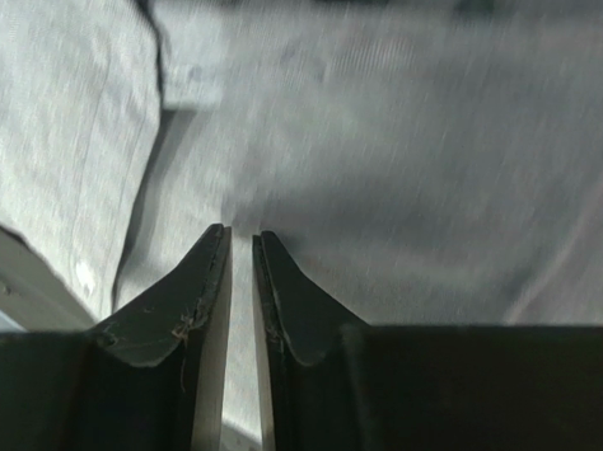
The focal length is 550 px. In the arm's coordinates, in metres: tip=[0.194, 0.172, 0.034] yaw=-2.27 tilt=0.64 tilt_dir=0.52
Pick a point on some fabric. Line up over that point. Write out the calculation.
Fabric: pixel (434, 71)
Where the gripper would land: (243, 234)
Gap right in the picture ~ 0.038 m
Gap up in the picture ~ 0.058 m
Picture right, in the arm's axes = (cos(yaw), sin(yaw)) = (cos(-2.27), sin(-2.27)) = (-0.644, -0.765)
Picture up, in the arm's axes = (-sin(yaw), cos(yaw)) = (0.765, -0.644)
Move = gap right * picture right + gap up * picture up = 0.038 * (-0.644, -0.765) + 0.058 * (0.765, -0.644) = (0.020, -0.066) m
Goal = tip + move = (0.194, 0.172) + (0.020, -0.066) = (0.214, 0.106) m
Distance to move = sqrt(0.020**2 + (-0.066)**2) = 0.069 m
Lined up before moving (within 0.02 m)? 0.069 >= 0.02, so no
